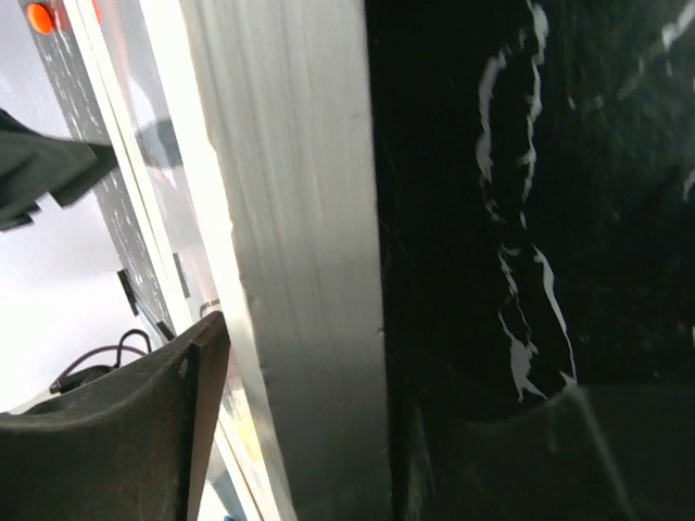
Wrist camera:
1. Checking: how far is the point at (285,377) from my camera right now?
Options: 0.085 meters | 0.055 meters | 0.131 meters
0.085 meters
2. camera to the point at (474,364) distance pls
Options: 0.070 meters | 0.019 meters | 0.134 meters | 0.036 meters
0.134 meters
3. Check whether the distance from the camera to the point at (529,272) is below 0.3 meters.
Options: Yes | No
Yes
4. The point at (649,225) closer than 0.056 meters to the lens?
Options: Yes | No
No
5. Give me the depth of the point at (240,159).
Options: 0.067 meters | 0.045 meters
0.067 meters
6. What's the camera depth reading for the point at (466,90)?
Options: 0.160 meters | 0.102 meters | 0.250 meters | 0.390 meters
0.102 meters
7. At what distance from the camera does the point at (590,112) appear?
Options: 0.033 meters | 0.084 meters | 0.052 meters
0.084 meters
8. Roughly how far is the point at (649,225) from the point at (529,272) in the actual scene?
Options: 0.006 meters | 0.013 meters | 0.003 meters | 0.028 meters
0.028 meters
